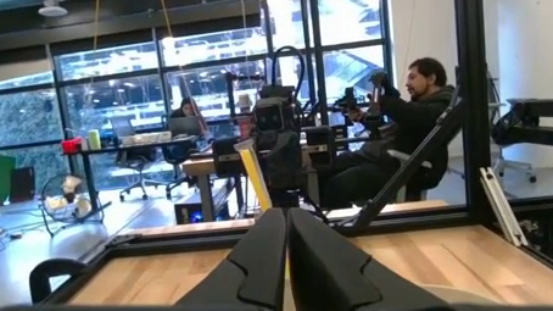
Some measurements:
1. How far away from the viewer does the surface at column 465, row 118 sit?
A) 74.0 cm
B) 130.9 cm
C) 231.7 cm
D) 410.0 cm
A
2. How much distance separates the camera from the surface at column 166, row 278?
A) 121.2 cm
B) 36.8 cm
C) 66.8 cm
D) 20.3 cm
C
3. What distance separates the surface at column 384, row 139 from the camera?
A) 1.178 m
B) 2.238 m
B
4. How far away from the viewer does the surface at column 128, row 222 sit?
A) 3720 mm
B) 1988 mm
A
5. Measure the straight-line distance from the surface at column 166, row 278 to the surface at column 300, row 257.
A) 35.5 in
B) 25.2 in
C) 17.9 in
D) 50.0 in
B
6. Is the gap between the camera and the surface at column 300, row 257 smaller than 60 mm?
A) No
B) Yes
A
